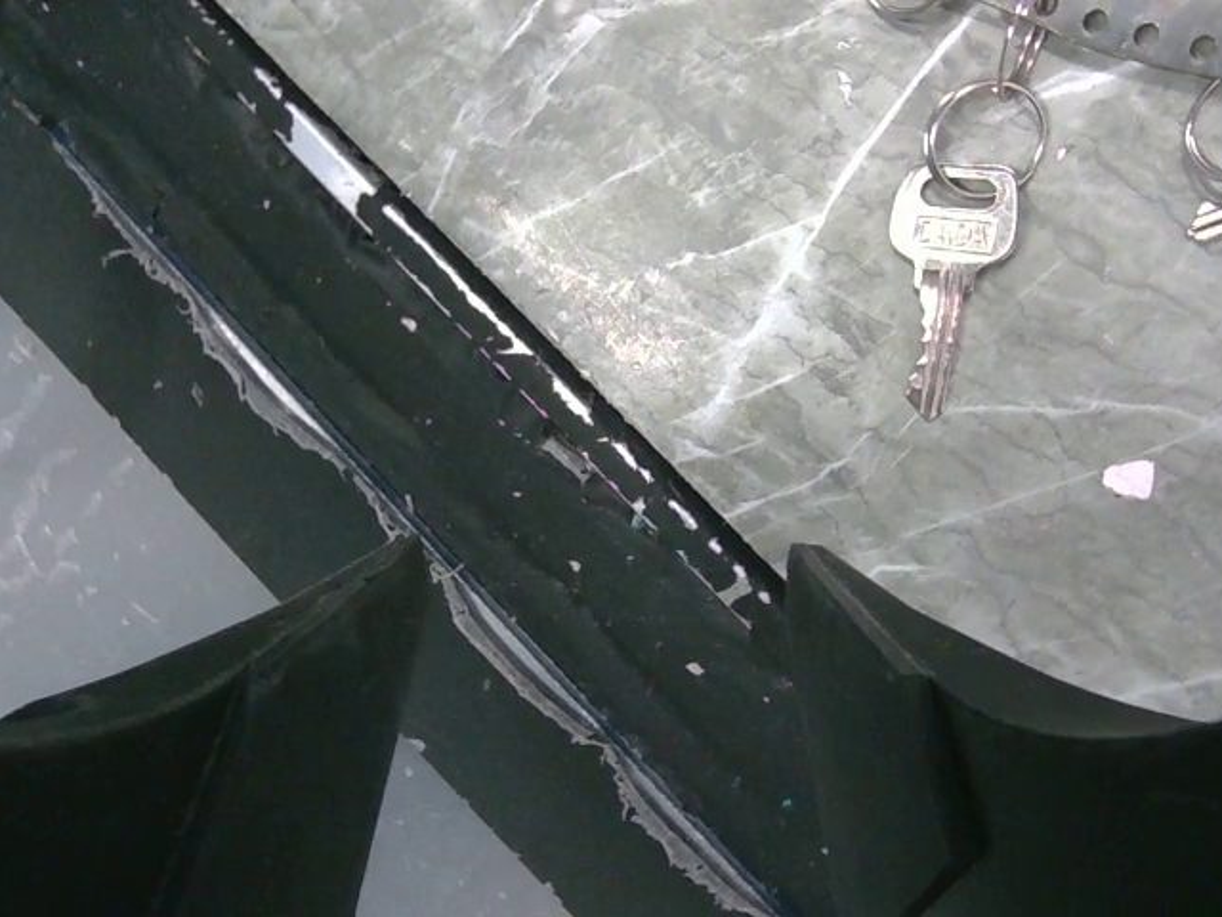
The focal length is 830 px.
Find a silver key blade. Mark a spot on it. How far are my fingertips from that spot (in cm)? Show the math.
Where the fingertips would meet: pixel (607, 559), depth ≈ 14.9 cm
Silver key blade: pixel (948, 285), depth ≈ 17.7 cm
Ahead = object depth - fingertip depth = 17.7 - 14.9 = 2.8 cm
Right of the fingertips ≈ 7.2 cm
Down from the fingertips ≈ -5.5 cm
Total distance = √(ahead² + right² + down²) = √(2.8² + 7.2² + (-5.5)²) = 9.5 cm
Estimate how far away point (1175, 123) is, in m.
0.158
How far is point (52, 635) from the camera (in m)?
0.292
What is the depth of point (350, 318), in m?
0.226
